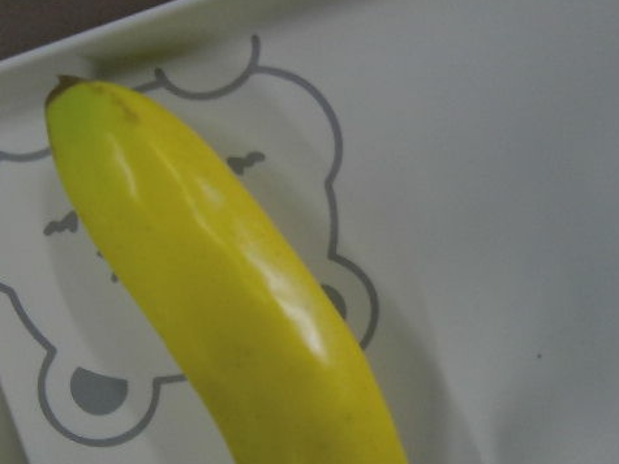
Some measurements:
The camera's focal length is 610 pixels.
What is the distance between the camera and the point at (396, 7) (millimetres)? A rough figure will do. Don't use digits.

One hundred seventy-eight millimetres

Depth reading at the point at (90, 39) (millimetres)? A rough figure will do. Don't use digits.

One hundred sixty-seven millimetres

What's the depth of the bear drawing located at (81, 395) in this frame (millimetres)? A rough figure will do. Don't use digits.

One hundred seventy-three millimetres

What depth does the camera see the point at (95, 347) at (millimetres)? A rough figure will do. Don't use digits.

One hundred seventy-three millimetres

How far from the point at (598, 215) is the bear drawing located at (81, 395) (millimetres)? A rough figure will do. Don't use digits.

One hundred fifty-nine millimetres

